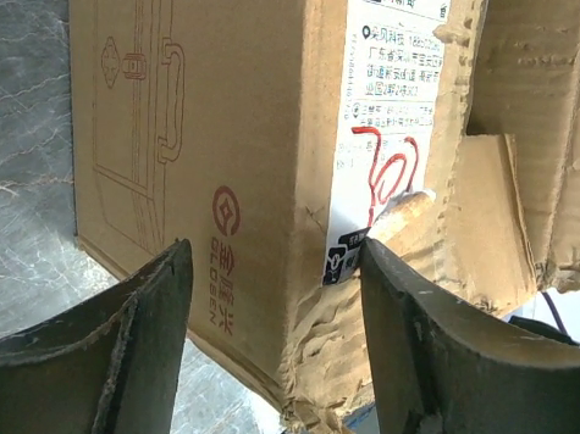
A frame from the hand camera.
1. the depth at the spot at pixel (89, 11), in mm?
209 millimetres
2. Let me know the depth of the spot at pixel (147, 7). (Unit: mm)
164 millimetres
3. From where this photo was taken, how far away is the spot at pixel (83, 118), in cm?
23.7 centimetres
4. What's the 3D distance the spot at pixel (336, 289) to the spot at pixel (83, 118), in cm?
16.9 centimetres
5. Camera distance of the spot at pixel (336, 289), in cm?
13.9 centimetres
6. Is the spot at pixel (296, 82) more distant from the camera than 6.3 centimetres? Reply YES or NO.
YES
